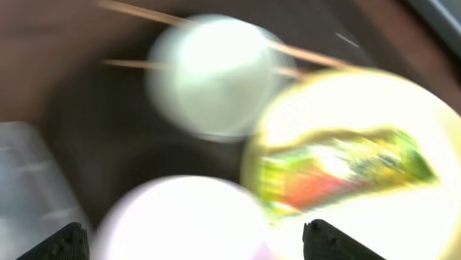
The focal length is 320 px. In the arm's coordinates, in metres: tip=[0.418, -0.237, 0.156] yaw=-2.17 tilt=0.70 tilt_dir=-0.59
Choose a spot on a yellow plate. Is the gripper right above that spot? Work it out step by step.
Yellow plate: at (427, 224)
Spot straight below the gripper: (192, 218)
Error right in the image ≈ 0.184 m
Error up in the image ≈ -0.004 m
Image right, in the arm's axes = (cos(yaw), sin(yaw)) = (cos(-2.17), sin(-2.17)) = (-0.564, -0.826)
Image up, in the arm's axes = (-sin(yaw), cos(yaw)) = (0.826, -0.564)
Move = error right × image right + error up × image up = 0.184 × (-0.564, -0.826) + (-0.004) × (0.826, -0.564) = (-0.107, -0.150) m
Target = tip + move = (0.418, -0.237) + (-0.107, -0.150) = (0.311, -0.387) m
Distance to move = √((-0.107)² + (-0.150)²) = 0.184 m
Lined up (within 0.02 m)? 0.184 ≥ 0.02, so no
